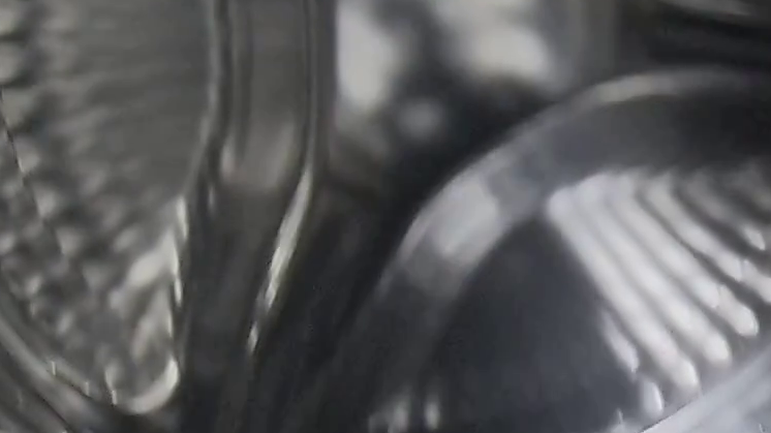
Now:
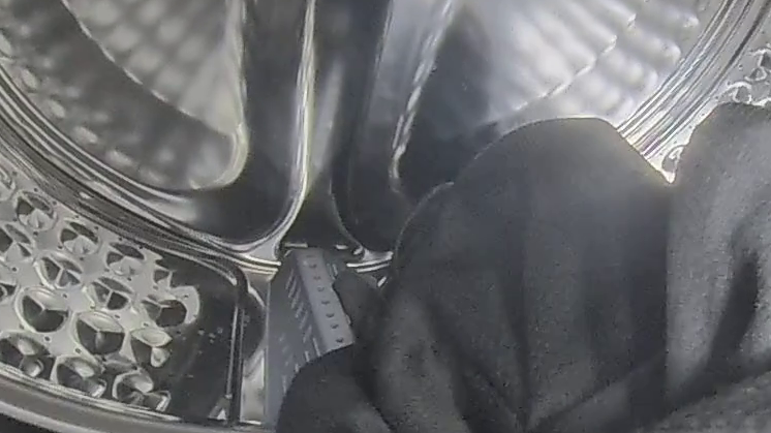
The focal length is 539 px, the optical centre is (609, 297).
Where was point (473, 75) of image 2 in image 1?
[481, 351]
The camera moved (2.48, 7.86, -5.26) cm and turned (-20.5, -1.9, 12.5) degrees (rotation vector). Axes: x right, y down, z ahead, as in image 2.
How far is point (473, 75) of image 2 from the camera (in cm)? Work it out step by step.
Match in image 1: (481, 351)
Lens distortion: too large to triangulate
Depth ≈ 29.9 cm
